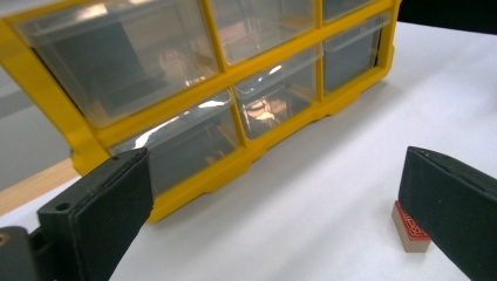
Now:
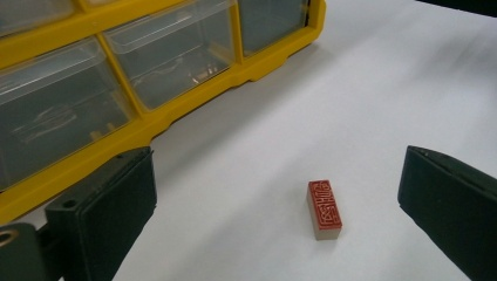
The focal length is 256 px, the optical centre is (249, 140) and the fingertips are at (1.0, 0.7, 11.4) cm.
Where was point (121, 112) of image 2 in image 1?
[228, 142]
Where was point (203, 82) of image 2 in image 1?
[291, 117]
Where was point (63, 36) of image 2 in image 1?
[211, 90]
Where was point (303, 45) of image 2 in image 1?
[373, 82]
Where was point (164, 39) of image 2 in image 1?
[268, 86]
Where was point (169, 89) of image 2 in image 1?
[266, 123]
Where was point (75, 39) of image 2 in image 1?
[217, 91]
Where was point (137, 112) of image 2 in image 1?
[243, 142]
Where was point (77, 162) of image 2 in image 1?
[199, 180]
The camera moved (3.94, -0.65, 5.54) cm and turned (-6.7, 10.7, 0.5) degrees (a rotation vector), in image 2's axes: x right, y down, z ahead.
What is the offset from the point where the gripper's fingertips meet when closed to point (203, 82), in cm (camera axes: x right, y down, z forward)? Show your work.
Same point in image 1: (291, 117)
Lens distortion: small
Corrected for the turn = (291, 117) rotated by (6.7, -10.7, -0.5) degrees = (243, 87)
Parallax in x = 243 - 203 = 40 px
Pixels from centre = 243 - 249 = -6 px
Depth = (focal length * move right - pixels from centre * move ahead) / parallax = (256 * 3.94 - (-6) * 5.54) / 40 = (1008.64 - (-33.24)) / 40 = 1041.88 / 40 = 26.0 cm
Right of the camera = (x - centre x) * depth / focal length = (203 - 249) * 26.0 / 256 = -4.7 cm
Down from the camera = (y - centre y) * depth / focal length = (82 - 140) * 26.0 / 256 = -5.9 cm
From the fingertips = (right, down, depth) - fingertips = (-4.7, -5.9, 26.0) - (1.0, 0.7, 11.4) = (-5.7, -6.6, 14.6) cm
If I closed now, would that point be between the fingertips? no
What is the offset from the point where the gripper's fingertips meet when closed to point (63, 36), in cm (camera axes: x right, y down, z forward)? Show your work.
Same point in image 1: (211, 90)
Lens distortion: small
Corrected for the turn = (211, 90) rotated by (6.7, -10.7, -0.5) degrees = (157, 55)
Parallax in x = 157 - 63 = 94 px
Pixels from centre = 157 - 249 = -92 px
Depth = (focal length * move right - pixels from centre * move ahead) / parallax = (256 * 3.94 - (-92) * 5.54) / 94 = (1008.64 - (-509.68)) / 94 = 1518.32 / 94 = 16.2 cm
Right of the camera: about -11.9 cm
Down from the camera: about -6.7 cm
From the fingertips = (right, down, depth) - fingertips = (-11.9, -6.7, 16.2) - (1.0, 0.7, 11.4) = (-12.9, -7.4, 4.8) cm
If I closed now, would that point be between the fingertips? no
